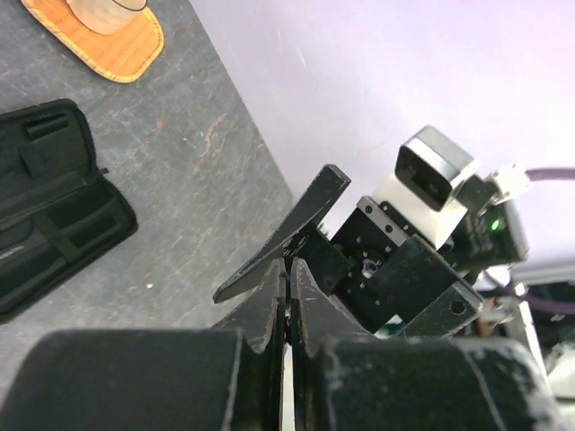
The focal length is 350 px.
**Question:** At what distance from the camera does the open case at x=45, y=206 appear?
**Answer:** 0.452 m

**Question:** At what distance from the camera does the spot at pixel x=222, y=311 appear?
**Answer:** 0.653 m

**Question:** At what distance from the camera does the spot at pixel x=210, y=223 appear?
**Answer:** 0.681 m

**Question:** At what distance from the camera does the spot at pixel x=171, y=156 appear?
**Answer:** 0.642 m

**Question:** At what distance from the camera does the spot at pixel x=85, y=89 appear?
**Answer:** 0.541 m

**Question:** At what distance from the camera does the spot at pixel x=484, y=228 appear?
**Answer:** 0.270 m

